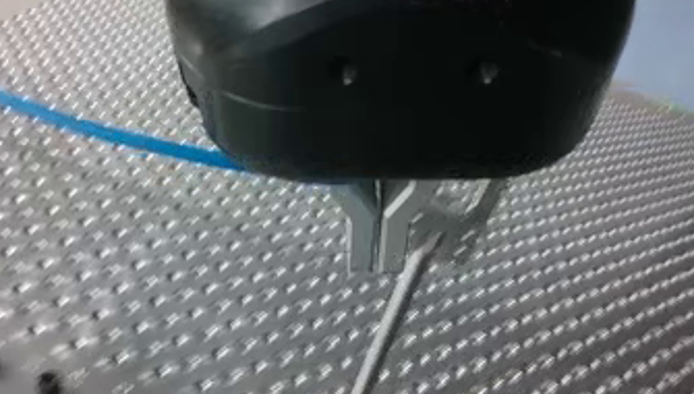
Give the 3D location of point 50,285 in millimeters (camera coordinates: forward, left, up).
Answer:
(309, 148, -44)

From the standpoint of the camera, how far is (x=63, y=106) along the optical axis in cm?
44.4

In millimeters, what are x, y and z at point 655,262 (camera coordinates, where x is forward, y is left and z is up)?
(486, -234, -50)

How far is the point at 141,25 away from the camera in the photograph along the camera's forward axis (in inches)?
23.41

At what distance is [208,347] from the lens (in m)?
0.30

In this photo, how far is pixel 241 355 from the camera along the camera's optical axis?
30.2cm

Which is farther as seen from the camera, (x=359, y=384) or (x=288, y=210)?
(x=288, y=210)

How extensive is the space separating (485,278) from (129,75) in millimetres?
320

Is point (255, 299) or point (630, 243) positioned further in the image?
point (630, 243)

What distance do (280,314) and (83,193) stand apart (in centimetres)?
14.0

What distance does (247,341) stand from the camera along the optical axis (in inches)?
12.23

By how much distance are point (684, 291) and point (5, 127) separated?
481mm

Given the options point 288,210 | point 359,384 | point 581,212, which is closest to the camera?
point 359,384

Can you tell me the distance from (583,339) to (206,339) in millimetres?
227

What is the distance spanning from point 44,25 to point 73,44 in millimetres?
40

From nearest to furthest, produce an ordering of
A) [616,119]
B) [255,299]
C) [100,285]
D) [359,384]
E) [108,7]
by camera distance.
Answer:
[359,384] → [100,285] → [255,299] → [108,7] → [616,119]

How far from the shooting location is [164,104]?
484 millimetres

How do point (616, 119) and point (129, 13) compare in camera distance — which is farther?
point (616, 119)

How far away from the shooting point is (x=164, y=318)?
0.31m

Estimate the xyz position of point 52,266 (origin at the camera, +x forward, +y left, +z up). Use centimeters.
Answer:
(31.6, 15.0, -3.5)

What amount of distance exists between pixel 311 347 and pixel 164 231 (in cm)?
11.3

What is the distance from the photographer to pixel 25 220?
1.106ft

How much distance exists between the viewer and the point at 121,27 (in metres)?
0.58
